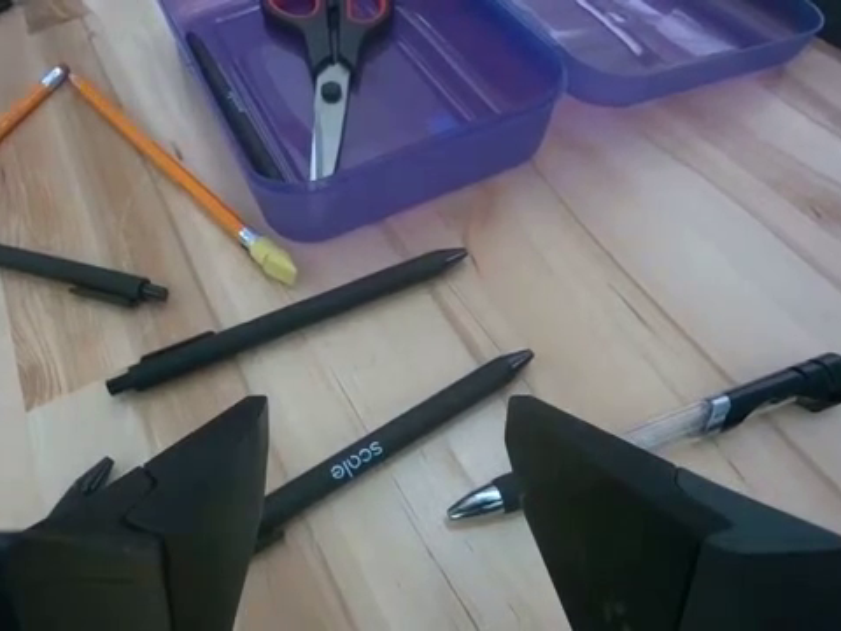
* **gripper lateral delta to the black pen at x=211, y=347:** Left by 57 mm
* **Own-frame vertical gripper shift toward the scissors at x=346, y=34:** Up
* **TCP to the black pen at x=211, y=347 along tool axis:** 97 mm
* **the scissors at x=346, y=34 sideways correction:** Left by 7 mm
